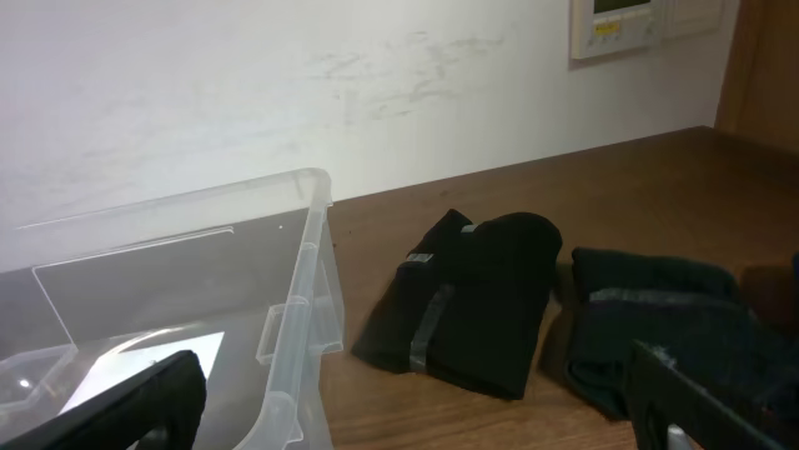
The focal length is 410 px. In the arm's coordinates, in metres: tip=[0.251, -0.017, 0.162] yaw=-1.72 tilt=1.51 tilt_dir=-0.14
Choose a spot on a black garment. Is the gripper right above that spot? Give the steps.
Black garment: at (490, 270)
Where the gripper would land: below the image
Offset right in the image ≈ 0.055 m
Offset up in the image ≈ 0.211 m
Image right, in the arm's axes = (cos(yaw), sin(yaw)) = (cos(-1.72), sin(-1.72)) = (-0.149, -0.989)
Image up, in the arm's axes = (-sin(yaw), cos(yaw)) = (0.989, -0.149)
Move = offset right · image right + offset up · image up = 0.055 · (-0.149, -0.989) + 0.211 · (0.989, -0.149) = (0.200, -0.086) m
Target = tip + move = (0.251, -0.017) + (0.200, -0.086) = (0.451, -0.103) m
Distance to move = √(0.200² + (-0.086)²) = 0.218 m
Lined up (within 0.02 m)? 0.218 ≥ 0.02, so no
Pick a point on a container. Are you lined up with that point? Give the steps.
Container: at (195, 270)
Where the gripper would land: below the image
Offset right in the image ≈ -0.216 m
Offset up in the image ≈ 0.250 m
Image right, in the arm's axes = (cos(yaw), sin(yaw)) = (cos(-1.72), sin(-1.72)) = (-0.149, -0.989)
Image up, in the arm's axes = (-sin(yaw), cos(yaw)) = (0.989, -0.149)
Move = offset right · image right + offset up · image up = -0.216 · (-0.149, -0.989) + 0.250 · (0.989, -0.149) = (0.279, 0.176) m
Target = tip + move = (0.251, -0.017) + (0.279, 0.176) = (0.530, 0.159) m
Distance to move = √(0.279² + 0.176²) = 0.330 m
Lined up (within 0.02 m)? 0.330 ≥ 0.02, so no
